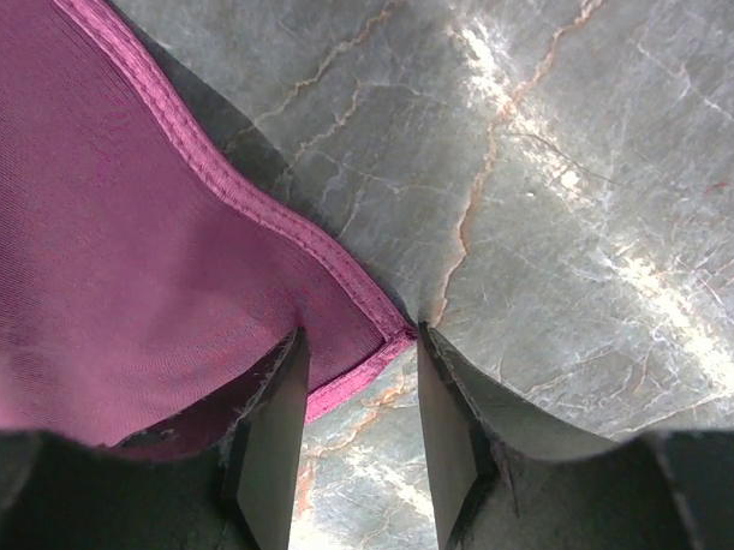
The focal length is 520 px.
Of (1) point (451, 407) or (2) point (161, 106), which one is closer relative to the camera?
(1) point (451, 407)

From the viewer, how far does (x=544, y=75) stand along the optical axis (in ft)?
0.376

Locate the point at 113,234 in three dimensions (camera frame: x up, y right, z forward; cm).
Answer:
(1.0, -6.4, 13.2)

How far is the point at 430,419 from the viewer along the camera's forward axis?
0.378 ft

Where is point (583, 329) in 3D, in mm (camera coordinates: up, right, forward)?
(-16, 63, 151)

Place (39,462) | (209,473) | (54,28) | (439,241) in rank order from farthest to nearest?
(439,241), (54,28), (209,473), (39,462)

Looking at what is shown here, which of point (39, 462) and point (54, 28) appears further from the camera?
point (54, 28)

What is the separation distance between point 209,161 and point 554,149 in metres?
0.082

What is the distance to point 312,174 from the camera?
12.7 cm

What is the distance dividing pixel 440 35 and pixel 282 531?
107 mm

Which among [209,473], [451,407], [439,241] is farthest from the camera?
[439,241]

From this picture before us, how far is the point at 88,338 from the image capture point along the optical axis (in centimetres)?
15.0

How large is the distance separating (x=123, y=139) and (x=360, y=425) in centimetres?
11.0

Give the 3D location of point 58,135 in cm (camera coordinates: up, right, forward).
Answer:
(3.2, -7.1, 11.9)

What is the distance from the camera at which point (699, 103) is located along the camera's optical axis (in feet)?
0.387

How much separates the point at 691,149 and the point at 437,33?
6.7 centimetres

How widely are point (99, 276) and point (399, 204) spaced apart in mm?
82

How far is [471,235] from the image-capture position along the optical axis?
135 mm

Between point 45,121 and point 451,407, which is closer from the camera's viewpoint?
point 451,407

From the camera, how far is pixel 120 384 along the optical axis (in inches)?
6.27

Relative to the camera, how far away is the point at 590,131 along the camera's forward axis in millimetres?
121

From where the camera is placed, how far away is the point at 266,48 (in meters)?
0.112
